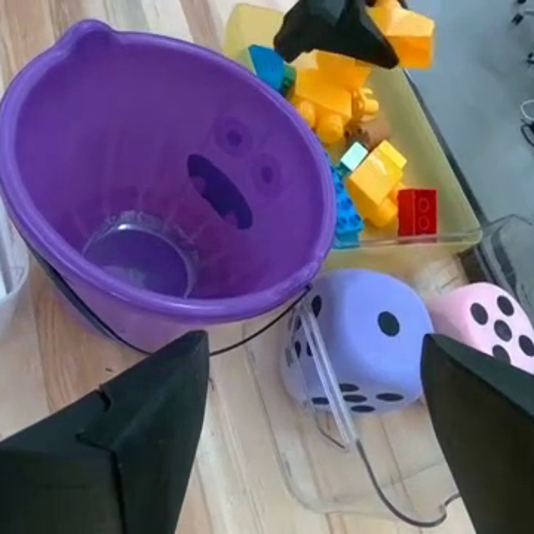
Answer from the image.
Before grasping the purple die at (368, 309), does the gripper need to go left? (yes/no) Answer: No.
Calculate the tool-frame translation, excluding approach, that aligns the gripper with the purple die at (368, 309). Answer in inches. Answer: right: 2.0; down: 3.0
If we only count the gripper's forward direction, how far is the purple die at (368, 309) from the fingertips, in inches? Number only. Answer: 7.2
